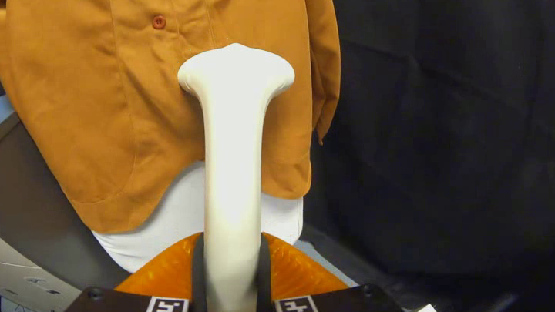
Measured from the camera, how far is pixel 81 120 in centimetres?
20.9

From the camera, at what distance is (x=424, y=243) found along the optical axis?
62.5cm

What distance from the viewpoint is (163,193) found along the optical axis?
291 mm

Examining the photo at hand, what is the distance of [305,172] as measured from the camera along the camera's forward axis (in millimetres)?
375

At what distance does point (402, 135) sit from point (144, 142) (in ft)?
1.95

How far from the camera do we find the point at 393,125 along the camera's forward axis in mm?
619

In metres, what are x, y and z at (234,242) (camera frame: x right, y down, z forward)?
(-0.019, 0.049, 0.117)

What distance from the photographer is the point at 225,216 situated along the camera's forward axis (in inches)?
4.80

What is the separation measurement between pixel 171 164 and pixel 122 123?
0.08 meters

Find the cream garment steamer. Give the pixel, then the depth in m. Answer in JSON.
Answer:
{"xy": [233, 150], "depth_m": 0.135}

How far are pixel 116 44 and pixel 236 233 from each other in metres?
0.24

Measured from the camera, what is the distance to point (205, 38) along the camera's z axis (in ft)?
0.78

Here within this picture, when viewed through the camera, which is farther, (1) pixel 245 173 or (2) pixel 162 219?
(2) pixel 162 219

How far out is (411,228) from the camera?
2.146ft

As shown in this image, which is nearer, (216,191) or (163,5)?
(216,191)

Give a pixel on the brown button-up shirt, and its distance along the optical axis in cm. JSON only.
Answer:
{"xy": [120, 72], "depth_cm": 21.2}

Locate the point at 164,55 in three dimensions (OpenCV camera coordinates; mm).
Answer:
(-115, -120, 223)

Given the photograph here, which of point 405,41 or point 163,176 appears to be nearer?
point 163,176

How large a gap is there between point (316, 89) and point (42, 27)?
0.40 metres
